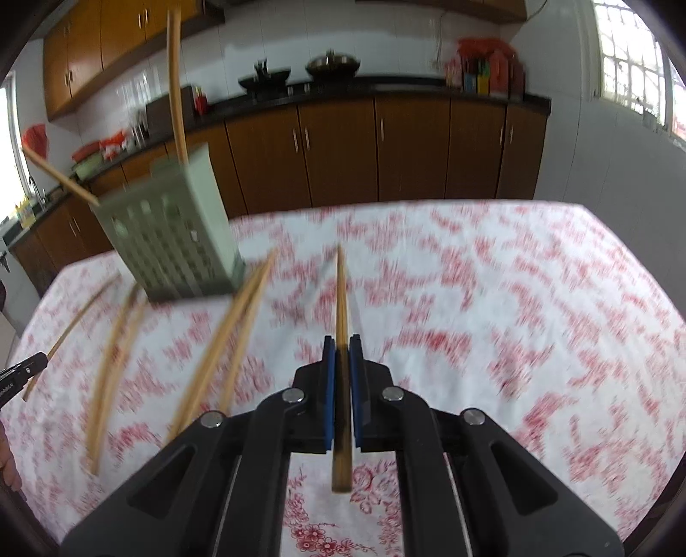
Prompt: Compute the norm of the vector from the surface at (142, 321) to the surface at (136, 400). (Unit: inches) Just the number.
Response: 4.1

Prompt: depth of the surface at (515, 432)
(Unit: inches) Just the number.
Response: 5.1

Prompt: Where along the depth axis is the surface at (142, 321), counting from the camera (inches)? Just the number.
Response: 9.2

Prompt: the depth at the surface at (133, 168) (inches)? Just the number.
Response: 42.6

